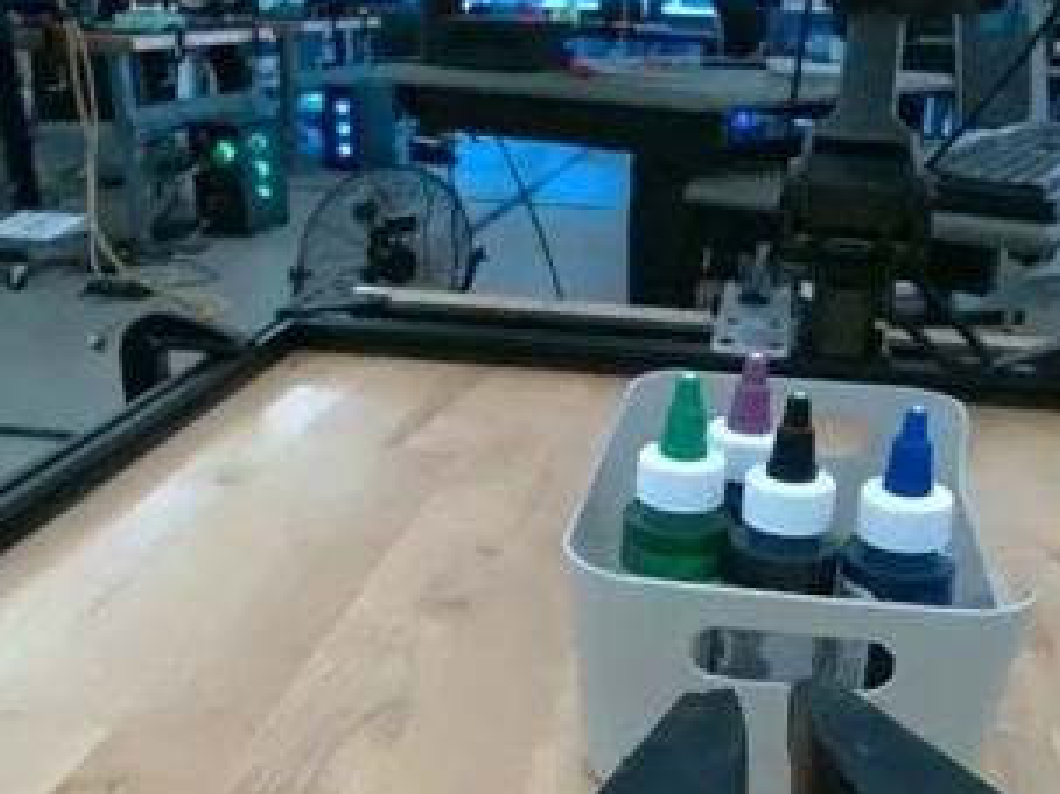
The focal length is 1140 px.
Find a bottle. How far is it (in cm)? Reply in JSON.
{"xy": [669, 519], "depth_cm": 35.2}
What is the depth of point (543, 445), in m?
0.637
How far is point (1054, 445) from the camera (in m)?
0.671
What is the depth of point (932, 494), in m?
0.339
